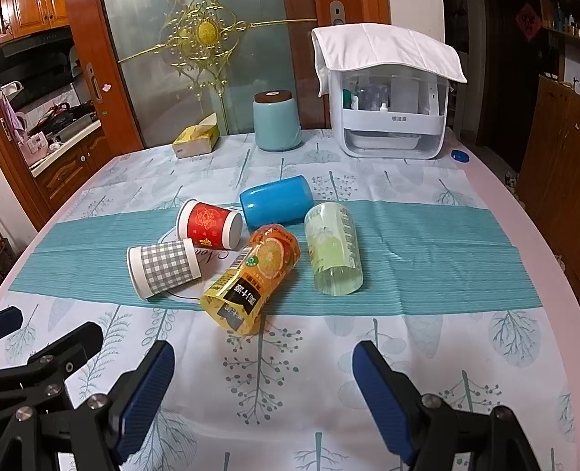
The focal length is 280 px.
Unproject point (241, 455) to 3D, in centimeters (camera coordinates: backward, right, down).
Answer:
(-19.1, -4.0, 19.6)

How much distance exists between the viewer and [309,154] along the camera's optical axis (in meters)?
0.637

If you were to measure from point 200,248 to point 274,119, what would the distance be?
14.28 inches

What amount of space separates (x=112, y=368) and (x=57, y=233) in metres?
0.460

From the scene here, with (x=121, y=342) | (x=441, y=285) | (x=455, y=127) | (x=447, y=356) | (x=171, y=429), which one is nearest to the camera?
(x=171, y=429)

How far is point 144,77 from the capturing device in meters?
0.691

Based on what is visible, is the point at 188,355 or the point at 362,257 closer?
the point at 188,355

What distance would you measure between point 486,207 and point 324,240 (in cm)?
37.9

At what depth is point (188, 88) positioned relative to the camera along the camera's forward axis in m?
0.737

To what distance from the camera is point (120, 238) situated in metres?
0.451

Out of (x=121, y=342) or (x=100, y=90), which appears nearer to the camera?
(x=121, y=342)

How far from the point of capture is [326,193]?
0.500 metres

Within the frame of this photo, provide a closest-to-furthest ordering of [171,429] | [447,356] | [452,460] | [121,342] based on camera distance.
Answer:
[452,460], [171,429], [447,356], [121,342]

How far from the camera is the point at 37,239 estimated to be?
501 millimetres

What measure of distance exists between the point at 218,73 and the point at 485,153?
301.2 centimetres

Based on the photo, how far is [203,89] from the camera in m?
0.741

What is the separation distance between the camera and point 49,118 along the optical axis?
1168 mm

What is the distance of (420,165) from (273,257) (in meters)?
0.456

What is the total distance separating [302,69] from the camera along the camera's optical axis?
71.3cm

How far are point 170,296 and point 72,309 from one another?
182 millimetres

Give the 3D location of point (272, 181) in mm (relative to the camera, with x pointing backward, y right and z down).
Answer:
(-551, -34, -109)

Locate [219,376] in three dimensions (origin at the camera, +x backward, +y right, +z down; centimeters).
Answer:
(-25.7, -7.2, 14.5)

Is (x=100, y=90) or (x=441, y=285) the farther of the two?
(x=100, y=90)
